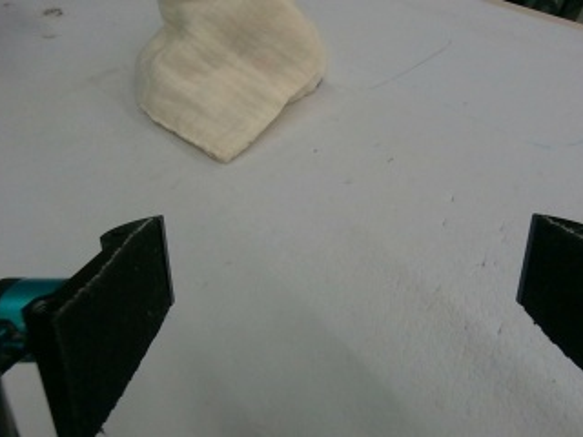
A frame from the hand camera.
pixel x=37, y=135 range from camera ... 24 centimeters
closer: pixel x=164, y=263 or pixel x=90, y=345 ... pixel x=90, y=345
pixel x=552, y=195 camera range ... 21 centimeters
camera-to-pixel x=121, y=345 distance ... 7 centimeters
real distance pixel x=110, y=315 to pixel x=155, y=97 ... 21 centimeters
